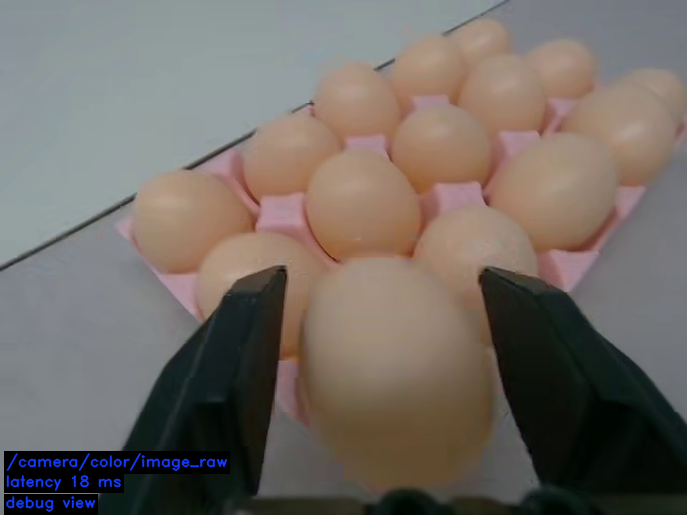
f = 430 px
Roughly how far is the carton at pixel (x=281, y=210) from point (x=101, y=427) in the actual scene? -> approx 8.7 cm
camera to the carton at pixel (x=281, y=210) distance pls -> Close to 14.5 cm.
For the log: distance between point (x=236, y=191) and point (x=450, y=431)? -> 10.8 cm
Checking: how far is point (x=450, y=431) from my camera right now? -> Maybe 7.9 cm.
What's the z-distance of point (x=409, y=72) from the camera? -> 19.6 cm, roughly.
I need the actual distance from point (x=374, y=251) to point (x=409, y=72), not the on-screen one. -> approx 10.6 cm
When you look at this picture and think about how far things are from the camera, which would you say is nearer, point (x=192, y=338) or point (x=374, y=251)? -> Point (x=192, y=338) is closer to the camera.
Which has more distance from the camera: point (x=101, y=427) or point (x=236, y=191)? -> That would be point (x=236, y=191).
